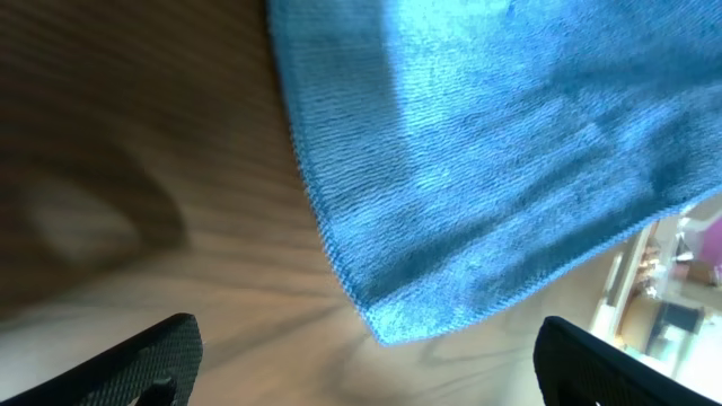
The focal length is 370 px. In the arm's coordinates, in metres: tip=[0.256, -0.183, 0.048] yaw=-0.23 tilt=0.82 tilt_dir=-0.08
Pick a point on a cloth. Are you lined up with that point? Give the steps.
Cloth: at (508, 120)
Where the gripper would land if lowered vertically: (243, 256)
Gap right in the image ≈ 0.135 m
Gap up in the image ≈ 0.043 m
Image right, in the arm's axes = (cos(yaw), sin(yaw)) = (cos(-0.23), sin(-0.23)) = (0.974, -0.228)
Image up, in the arm's axes = (-sin(yaw), cos(yaw)) = (0.228, 0.974)
Move = gap right · image right + gap up · image up = 0.135 · (0.974, -0.228) + 0.043 · (0.228, 0.974) = (0.141, 0.011) m
New position = tip + move = (0.256, -0.183) + (0.141, 0.011) = (0.397, -0.172) m
Length of the move = √(0.141² + 0.011²) = 0.141 m
Lined up (within 0.02 m)? 0.141 ≥ 0.02, so no
